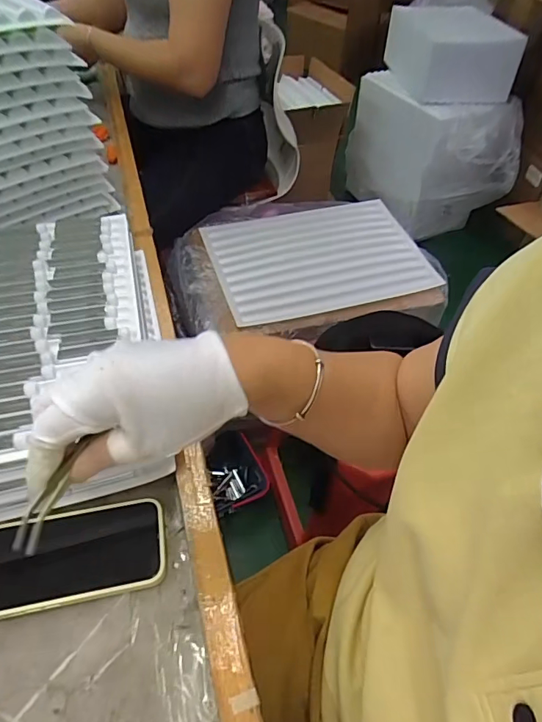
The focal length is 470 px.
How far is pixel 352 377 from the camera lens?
34.1cm

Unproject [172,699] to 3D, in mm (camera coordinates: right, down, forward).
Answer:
(-72, 251, 344)

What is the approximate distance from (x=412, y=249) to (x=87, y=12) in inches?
39.60

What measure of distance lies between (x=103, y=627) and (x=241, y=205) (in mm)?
1005

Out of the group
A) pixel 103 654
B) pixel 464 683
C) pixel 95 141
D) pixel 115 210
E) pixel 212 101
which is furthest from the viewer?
pixel 212 101

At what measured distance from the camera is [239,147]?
1109 millimetres

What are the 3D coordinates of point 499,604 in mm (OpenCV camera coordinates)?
(105, 112, 209)

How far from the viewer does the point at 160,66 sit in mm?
904

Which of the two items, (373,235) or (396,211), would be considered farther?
(396,211)

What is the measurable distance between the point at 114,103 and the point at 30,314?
66.6cm

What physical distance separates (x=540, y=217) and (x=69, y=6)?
4.906ft

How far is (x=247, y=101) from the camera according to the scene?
3.364ft

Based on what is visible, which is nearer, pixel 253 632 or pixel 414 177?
pixel 253 632

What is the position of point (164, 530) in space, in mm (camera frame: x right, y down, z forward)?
(-94, 152, 417)

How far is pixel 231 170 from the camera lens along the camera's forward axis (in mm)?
1152

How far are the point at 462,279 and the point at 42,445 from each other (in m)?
1.83

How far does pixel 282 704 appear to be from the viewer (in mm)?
418

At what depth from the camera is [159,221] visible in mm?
1202

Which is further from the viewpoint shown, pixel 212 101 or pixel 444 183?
pixel 444 183

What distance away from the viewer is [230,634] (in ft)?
1.17

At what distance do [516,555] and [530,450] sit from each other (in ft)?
0.15

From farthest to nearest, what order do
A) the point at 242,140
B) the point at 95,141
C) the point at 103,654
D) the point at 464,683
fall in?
the point at 242,140
the point at 95,141
the point at 103,654
the point at 464,683

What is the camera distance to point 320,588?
0.43 meters
